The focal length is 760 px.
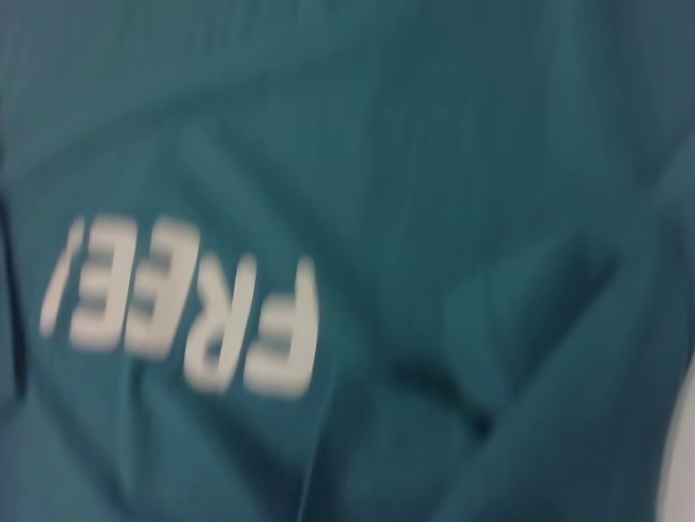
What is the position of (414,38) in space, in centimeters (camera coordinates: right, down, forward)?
(2.8, -9.1, 31.0)

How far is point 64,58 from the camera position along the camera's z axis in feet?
1.417

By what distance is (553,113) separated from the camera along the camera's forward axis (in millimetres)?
275

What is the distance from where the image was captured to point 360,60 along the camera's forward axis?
32.2 centimetres

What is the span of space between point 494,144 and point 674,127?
0.203 ft

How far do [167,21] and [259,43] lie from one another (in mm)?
67

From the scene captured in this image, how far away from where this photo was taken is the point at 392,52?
0.315 metres

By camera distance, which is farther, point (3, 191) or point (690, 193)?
point (3, 191)

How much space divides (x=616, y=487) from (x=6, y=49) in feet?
1.357

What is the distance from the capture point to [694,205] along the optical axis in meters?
0.244

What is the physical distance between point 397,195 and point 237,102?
10.3 centimetres

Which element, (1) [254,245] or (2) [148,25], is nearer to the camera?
(1) [254,245]

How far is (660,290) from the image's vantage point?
0.244m

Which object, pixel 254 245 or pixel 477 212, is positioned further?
pixel 254 245

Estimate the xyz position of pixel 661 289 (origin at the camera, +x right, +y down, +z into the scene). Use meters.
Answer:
(0.101, 0.009, 0.244)

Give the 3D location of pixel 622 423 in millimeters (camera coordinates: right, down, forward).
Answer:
(87, 51, 241)

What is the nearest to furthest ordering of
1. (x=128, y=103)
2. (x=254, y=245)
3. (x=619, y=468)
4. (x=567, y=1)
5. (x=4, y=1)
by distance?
(x=619, y=468)
(x=567, y=1)
(x=254, y=245)
(x=128, y=103)
(x=4, y=1)

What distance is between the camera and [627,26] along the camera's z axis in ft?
0.875

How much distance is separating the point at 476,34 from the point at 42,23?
28.0 centimetres

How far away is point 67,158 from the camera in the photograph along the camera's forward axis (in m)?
0.407

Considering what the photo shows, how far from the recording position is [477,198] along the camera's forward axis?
0.927ft

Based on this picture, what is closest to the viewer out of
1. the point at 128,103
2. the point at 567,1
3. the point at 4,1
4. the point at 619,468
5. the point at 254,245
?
the point at 619,468

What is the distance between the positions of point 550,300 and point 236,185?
152mm
